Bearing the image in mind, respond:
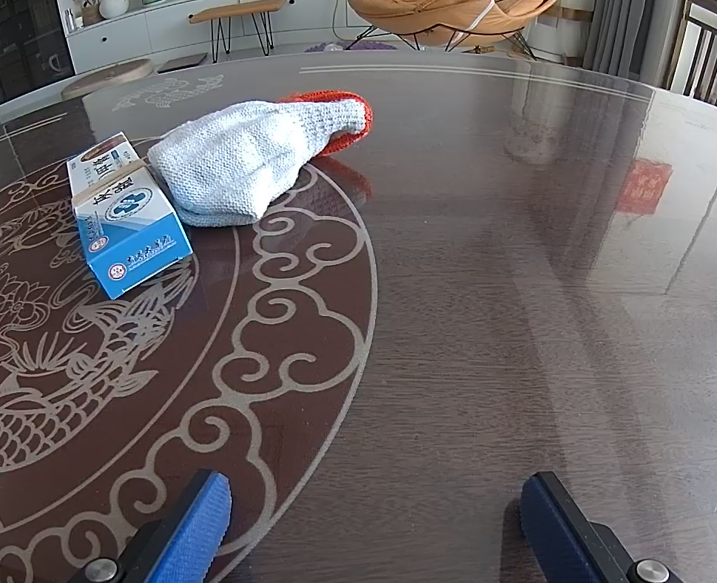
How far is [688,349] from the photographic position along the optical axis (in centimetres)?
14.9

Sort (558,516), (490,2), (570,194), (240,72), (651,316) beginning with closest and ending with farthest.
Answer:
(558,516) < (651,316) < (570,194) < (240,72) < (490,2)

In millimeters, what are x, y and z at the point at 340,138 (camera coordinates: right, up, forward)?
(-10, 83, 237)

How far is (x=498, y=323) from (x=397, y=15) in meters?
1.650

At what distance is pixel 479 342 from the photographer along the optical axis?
0.506 ft

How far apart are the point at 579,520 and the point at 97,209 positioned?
0.215 m

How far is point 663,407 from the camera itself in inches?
5.16

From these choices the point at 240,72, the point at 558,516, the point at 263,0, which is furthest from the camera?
the point at 263,0

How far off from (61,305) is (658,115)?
495 mm

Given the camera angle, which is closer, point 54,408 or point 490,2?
point 54,408

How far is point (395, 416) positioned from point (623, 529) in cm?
7.9

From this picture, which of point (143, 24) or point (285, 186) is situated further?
point (143, 24)

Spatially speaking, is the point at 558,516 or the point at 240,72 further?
the point at 240,72

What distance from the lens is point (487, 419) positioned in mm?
132

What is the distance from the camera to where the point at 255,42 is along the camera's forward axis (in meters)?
2.391

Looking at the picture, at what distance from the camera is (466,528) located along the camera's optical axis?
108 millimetres

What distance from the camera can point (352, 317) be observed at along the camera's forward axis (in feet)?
0.536

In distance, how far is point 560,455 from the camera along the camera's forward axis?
0.399ft

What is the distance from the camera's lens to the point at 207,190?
189mm

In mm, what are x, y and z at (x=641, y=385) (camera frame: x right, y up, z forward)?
(102, -31, 138)

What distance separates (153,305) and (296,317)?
0.201 feet

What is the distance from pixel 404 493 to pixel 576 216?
6.54 inches

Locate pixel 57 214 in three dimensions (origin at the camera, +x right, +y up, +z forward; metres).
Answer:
(-0.185, 0.054, 0.235)
